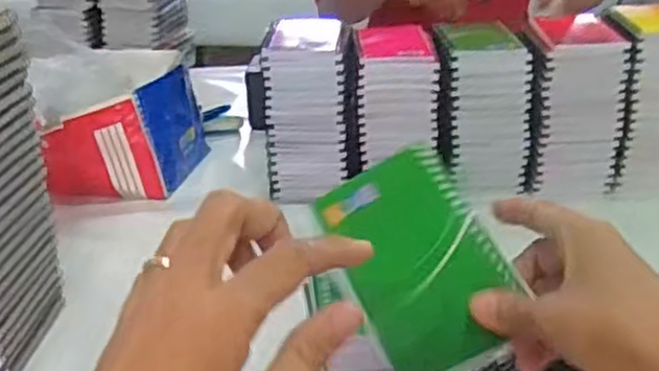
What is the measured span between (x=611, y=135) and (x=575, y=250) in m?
0.538

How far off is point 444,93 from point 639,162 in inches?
9.28

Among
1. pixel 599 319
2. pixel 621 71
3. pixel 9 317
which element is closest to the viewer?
pixel 599 319

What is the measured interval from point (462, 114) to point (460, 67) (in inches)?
2.12

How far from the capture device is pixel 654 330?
0.304 metres

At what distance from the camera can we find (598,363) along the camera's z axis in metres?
0.311

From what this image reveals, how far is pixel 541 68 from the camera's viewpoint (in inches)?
32.17

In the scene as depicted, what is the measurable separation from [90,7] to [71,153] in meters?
0.322

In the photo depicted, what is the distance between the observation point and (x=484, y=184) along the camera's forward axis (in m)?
0.888

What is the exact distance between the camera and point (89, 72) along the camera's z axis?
2.903ft

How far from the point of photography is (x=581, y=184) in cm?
87.5

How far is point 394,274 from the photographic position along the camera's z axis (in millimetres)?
412

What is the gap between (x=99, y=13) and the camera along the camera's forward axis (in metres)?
1.080

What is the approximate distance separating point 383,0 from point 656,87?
41.3cm

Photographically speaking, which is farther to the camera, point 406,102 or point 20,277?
point 406,102

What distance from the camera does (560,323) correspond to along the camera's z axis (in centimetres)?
32.4

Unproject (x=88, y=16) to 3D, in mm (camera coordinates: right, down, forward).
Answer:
(-345, -242, 1079)

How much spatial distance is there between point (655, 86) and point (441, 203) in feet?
1.663

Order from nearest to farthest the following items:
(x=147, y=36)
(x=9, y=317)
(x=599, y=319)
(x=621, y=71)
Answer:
(x=599, y=319) < (x=9, y=317) < (x=621, y=71) < (x=147, y=36)

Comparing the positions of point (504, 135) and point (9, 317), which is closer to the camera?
point (9, 317)

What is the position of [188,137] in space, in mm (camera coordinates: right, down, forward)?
(-175, -60, 940)

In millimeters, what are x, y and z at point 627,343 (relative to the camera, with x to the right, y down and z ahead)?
(117, 62, 302)

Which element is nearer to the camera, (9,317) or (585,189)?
(9,317)
